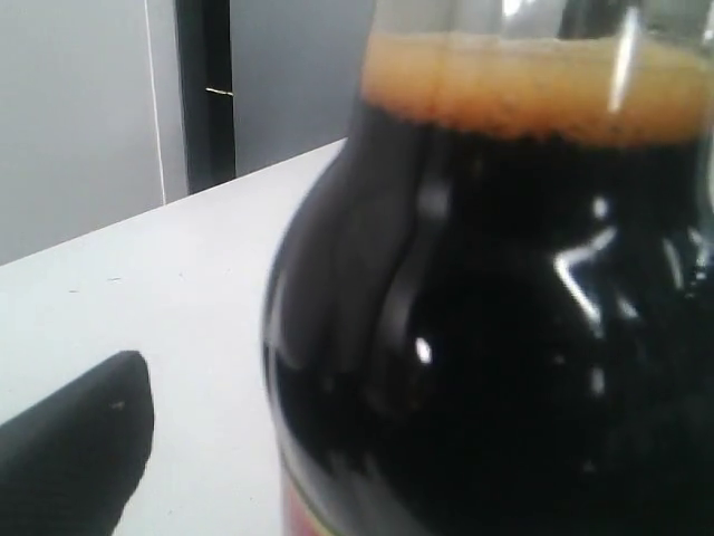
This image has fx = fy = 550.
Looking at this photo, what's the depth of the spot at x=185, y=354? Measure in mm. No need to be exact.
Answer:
329 millimeters.
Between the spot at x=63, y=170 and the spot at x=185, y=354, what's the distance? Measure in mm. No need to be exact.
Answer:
617 millimeters.
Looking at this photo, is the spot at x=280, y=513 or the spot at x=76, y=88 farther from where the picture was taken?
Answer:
The spot at x=76, y=88.
